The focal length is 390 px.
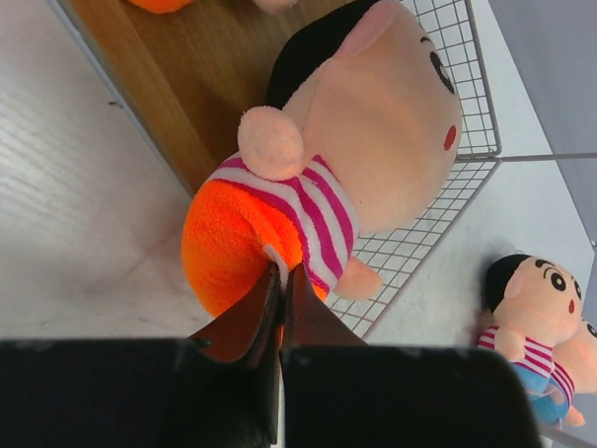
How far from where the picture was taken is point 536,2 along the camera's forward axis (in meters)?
0.448

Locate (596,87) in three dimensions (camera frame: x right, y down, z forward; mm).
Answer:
(400, -183, 510)

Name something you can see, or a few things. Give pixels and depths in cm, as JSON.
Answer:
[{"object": "orange-bottomed toy", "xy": [315, 191], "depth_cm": 14.5}]

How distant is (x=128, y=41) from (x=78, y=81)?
0.030m

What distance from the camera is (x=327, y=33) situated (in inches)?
6.80

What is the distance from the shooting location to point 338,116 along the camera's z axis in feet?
0.501

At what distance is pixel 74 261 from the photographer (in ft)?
0.603

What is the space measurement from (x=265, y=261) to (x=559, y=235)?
68.3 centimetres

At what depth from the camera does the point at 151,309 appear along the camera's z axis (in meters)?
0.209

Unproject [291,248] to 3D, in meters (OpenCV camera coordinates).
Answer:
(-0.002, 0.008, 0.136)

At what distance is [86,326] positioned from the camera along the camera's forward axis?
7.43 inches

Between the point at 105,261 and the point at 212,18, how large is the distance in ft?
0.451

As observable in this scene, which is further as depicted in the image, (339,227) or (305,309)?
(339,227)

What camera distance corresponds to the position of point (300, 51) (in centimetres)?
18.3

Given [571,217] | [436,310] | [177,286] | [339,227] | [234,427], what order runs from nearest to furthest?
[234,427] → [339,227] → [177,286] → [436,310] → [571,217]

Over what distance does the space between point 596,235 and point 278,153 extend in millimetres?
937

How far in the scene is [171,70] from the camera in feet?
0.634

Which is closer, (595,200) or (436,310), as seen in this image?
(436,310)
